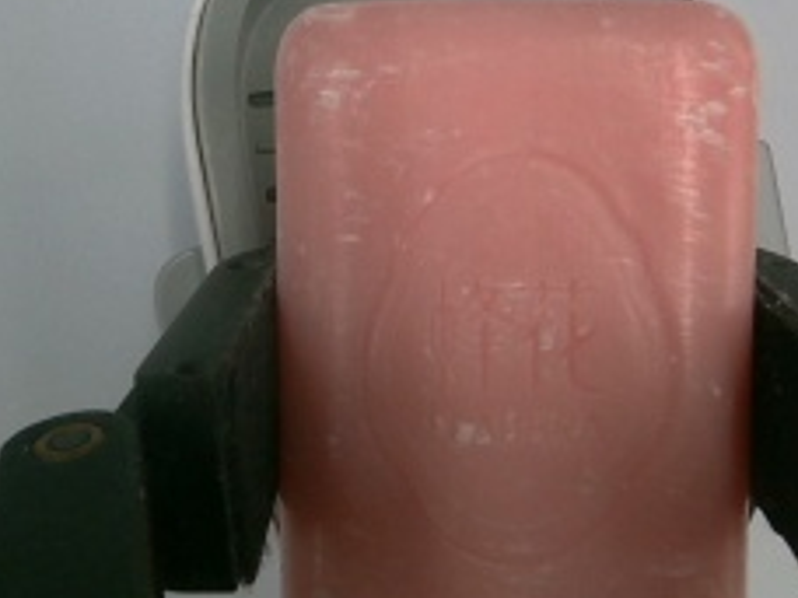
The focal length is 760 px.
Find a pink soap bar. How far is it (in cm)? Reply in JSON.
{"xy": [516, 134], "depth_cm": 7.8}
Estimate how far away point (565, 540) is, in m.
0.081
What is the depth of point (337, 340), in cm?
8.1
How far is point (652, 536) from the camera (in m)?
0.081
